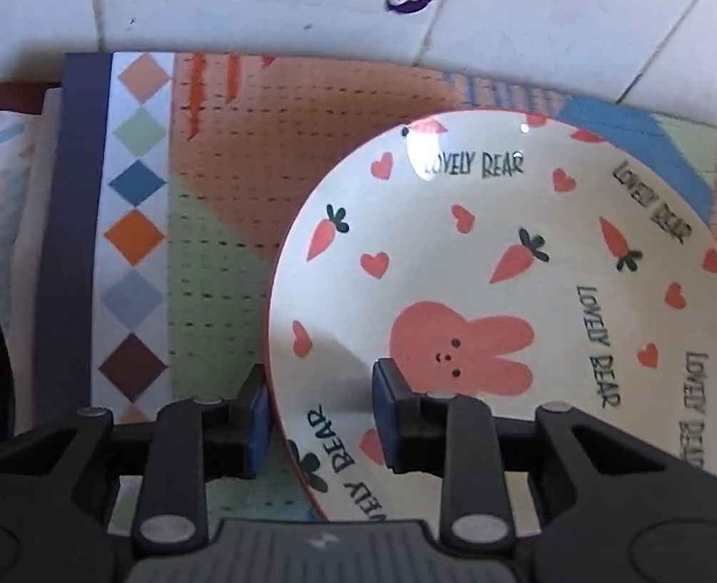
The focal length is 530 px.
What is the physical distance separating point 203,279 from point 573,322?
0.457 ft

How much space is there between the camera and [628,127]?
284 mm

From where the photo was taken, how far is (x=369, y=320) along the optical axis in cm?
17.6

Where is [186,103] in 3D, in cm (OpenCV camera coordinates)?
(-6.9, -7.6, 20.0)

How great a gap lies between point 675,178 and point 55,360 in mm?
335

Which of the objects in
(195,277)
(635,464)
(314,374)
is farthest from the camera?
(195,277)

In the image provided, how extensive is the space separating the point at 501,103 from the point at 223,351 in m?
0.179

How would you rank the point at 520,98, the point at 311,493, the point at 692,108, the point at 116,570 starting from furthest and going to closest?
the point at 692,108 → the point at 520,98 → the point at 311,493 → the point at 116,570

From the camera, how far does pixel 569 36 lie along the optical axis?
245mm

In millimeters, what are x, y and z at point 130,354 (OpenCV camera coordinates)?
(-73, 21, 162)

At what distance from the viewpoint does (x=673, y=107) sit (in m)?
0.312

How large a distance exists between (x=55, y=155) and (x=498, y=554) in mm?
202

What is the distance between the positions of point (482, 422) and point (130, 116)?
17.6cm

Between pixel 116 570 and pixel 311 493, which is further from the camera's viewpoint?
pixel 311 493

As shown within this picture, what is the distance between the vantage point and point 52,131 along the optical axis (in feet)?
0.613

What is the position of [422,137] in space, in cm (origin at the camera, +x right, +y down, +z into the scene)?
(2.4, -5.6, 19.1)

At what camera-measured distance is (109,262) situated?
171mm

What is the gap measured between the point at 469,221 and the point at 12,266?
0.170 metres

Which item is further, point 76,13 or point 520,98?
point 520,98

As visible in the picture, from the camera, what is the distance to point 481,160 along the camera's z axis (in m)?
0.202

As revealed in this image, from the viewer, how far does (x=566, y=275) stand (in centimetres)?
20.4

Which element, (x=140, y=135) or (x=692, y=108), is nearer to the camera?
(x=140, y=135)

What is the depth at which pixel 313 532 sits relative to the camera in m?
0.063
